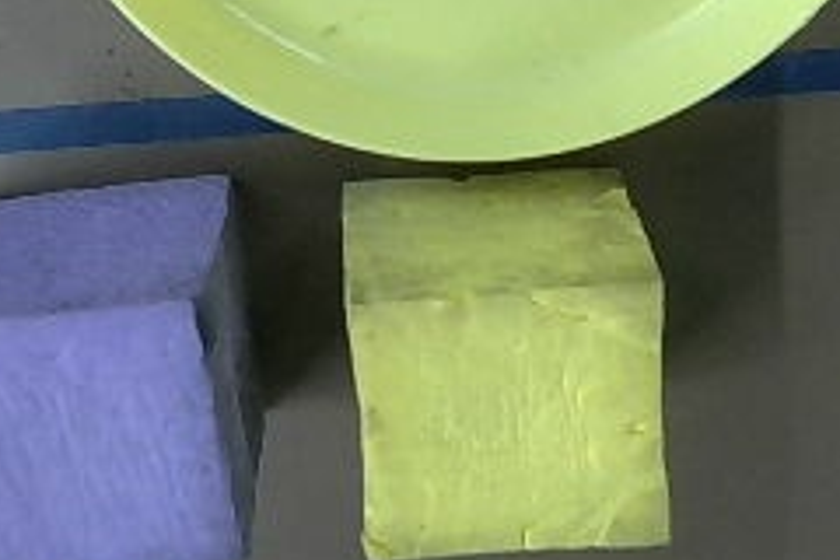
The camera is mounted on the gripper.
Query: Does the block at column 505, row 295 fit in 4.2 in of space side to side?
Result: Yep
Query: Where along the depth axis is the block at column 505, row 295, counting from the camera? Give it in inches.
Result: 12.0 in
